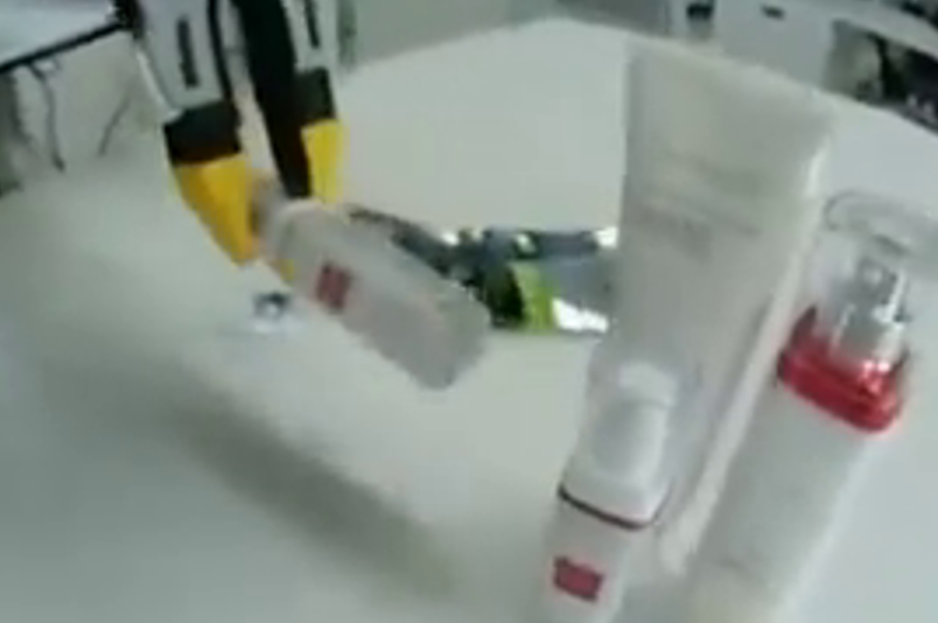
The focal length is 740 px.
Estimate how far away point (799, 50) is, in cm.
188.1
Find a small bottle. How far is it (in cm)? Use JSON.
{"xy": [610, 495], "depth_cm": 19.0}
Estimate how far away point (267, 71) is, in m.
0.277
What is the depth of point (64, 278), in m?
0.450
